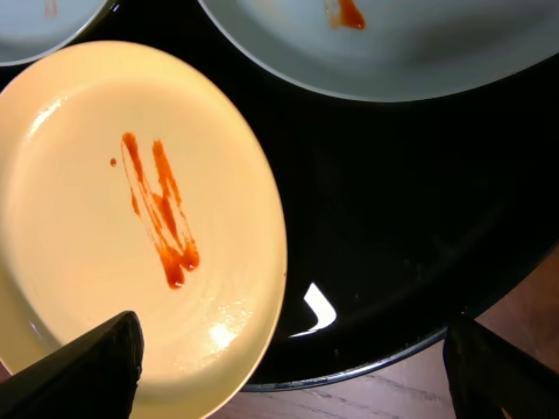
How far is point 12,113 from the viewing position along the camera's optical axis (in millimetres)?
193

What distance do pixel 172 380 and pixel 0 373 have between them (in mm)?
185

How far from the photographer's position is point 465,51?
12.9cm

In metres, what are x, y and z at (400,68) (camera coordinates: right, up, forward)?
(0.044, 0.052, 0.137)

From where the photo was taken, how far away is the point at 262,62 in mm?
141

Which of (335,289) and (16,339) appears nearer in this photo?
(335,289)

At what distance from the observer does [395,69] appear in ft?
0.45

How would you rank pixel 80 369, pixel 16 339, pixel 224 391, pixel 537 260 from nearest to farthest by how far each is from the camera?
pixel 80 369
pixel 537 260
pixel 224 391
pixel 16 339

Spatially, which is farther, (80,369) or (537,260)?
(537,260)

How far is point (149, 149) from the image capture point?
0.18m

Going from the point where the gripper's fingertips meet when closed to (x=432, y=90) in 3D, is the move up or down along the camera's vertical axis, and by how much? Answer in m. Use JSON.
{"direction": "up", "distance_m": 0.074}

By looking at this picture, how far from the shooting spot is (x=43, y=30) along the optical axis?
189 millimetres

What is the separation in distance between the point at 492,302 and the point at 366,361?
0.06 metres

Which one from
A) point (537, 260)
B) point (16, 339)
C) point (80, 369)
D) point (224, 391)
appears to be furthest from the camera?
point (16, 339)

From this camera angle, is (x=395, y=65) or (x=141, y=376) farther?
(x=141, y=376)

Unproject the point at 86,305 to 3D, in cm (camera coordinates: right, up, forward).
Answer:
(-10.4, -5.2, 20.7)

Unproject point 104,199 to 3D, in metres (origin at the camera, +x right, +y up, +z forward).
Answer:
(-0.090, 0.005, 0.195)

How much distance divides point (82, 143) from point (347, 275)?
5.82 inches

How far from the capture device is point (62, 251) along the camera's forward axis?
0.21 m

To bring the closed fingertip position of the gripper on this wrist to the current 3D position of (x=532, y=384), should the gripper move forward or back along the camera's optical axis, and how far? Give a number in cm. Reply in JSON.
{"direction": "back", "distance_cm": 3.4}

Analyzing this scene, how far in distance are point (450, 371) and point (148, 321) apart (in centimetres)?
15.1

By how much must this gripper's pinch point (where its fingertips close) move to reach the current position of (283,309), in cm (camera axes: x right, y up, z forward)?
(0.0, -1.3, 8.7)

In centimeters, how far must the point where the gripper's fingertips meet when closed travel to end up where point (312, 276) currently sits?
8.1

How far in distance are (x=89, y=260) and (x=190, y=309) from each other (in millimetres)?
64

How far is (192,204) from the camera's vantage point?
0.18 m

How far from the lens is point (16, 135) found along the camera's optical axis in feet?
0.66

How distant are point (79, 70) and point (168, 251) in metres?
0.10
